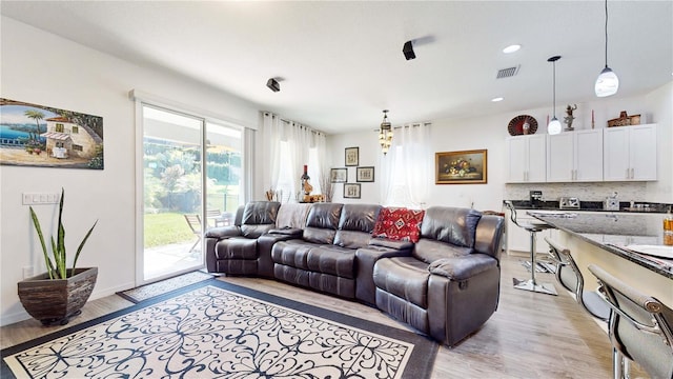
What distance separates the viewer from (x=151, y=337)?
2.07 meters

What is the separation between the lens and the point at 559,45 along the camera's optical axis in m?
2.66

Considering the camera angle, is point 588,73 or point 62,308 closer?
point 62,308

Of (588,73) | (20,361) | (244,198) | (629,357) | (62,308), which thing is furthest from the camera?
(244,198)

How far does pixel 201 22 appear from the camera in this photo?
2332 millimetres

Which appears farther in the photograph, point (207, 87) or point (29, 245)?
point (207, 87)

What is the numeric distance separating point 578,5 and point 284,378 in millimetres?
3571

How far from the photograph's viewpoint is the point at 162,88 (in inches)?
133

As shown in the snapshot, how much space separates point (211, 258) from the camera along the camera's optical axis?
355cm

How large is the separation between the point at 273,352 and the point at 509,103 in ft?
16.9

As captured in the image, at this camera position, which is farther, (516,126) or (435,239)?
(516,126)

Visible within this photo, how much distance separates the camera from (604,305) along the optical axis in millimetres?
1531

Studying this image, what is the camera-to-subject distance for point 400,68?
3.23 metres

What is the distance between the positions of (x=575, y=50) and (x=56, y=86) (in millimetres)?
5407

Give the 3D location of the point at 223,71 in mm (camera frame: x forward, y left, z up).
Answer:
(3314, 1467, 1536)

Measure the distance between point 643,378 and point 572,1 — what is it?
107 inches

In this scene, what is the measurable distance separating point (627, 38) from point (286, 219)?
4.40 metres

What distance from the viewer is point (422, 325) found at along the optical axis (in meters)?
2.05

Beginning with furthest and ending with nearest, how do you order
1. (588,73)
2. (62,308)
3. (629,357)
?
(588,73), (62,308), (629,357)

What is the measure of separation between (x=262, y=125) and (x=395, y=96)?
2.53m

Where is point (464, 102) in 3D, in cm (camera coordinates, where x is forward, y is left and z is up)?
(446, -223, 152)

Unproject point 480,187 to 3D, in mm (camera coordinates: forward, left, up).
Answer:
(5305, -2982, 33)

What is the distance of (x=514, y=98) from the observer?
425cm
